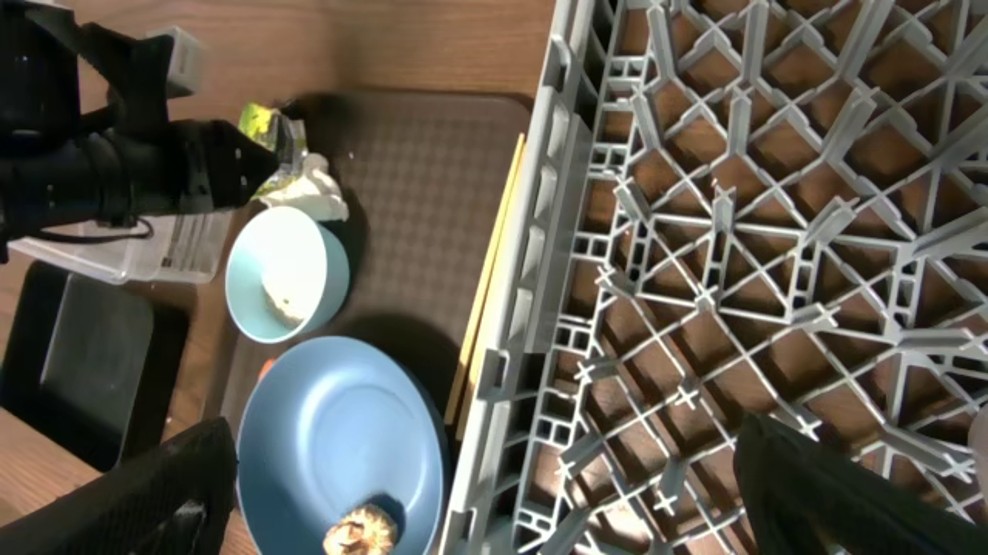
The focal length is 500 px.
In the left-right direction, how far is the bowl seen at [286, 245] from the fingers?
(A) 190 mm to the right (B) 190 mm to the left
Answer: B
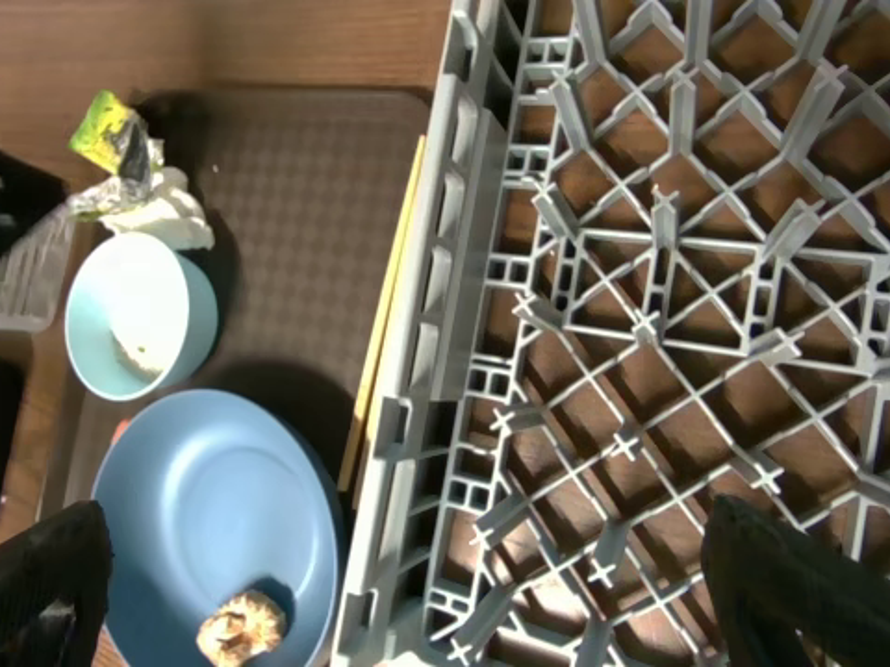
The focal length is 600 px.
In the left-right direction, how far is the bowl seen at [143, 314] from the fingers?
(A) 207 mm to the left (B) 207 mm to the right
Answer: A
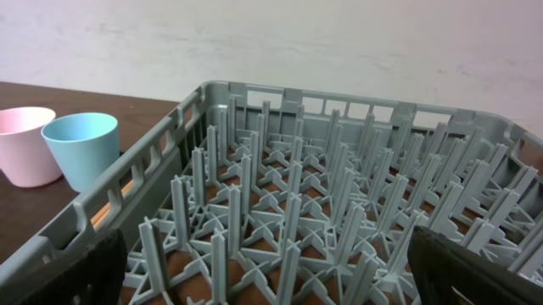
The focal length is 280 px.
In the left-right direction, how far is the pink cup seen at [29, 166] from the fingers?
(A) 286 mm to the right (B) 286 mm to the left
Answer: B
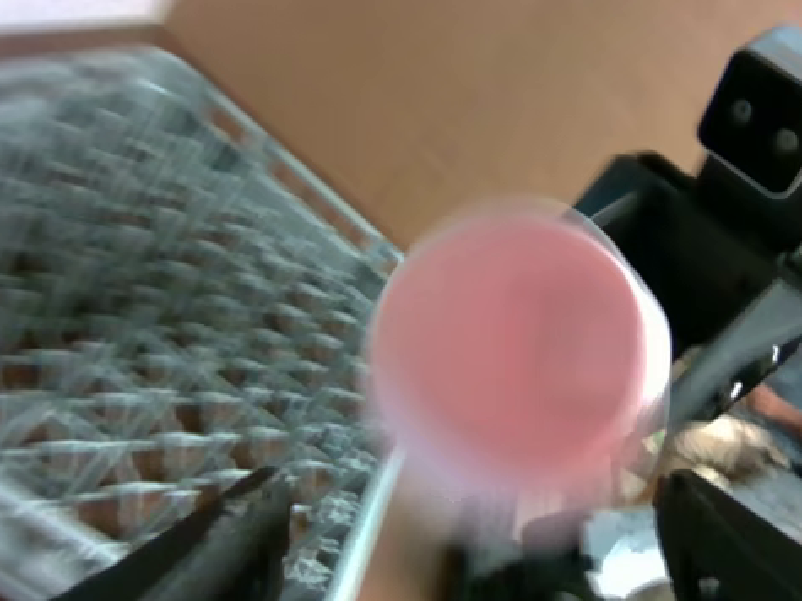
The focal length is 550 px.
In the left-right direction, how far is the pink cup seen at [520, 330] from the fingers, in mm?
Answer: 11 mm to the right.
